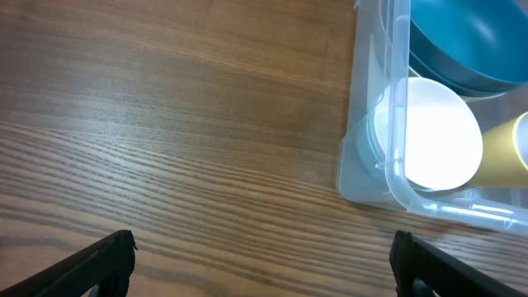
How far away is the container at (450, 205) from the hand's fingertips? That's about 15.5 centimeters.
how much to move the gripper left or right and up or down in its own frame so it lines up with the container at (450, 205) It's 12.8 centimeters right and 4.2 centimeters down.
